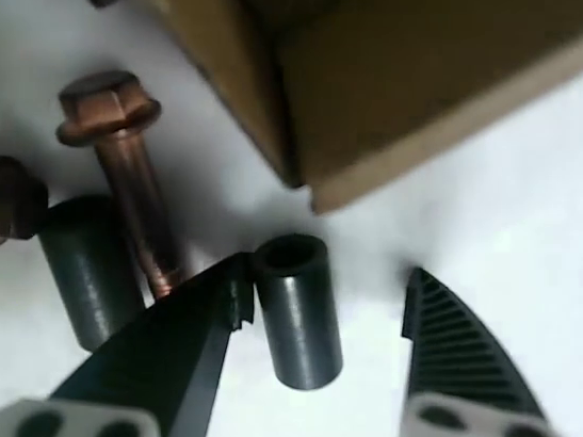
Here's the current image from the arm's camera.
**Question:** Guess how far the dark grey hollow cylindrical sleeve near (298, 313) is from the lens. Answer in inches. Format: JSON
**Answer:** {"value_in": 4.9}

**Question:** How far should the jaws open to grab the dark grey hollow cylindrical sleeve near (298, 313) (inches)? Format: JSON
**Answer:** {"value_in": 0.8}

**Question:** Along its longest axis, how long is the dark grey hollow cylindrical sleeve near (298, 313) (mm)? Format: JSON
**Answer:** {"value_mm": 43}

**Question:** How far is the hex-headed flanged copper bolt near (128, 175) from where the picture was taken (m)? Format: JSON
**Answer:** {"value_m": 0.110}

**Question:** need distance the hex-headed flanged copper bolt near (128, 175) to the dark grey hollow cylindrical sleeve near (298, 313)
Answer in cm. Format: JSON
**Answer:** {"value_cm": 5.4}

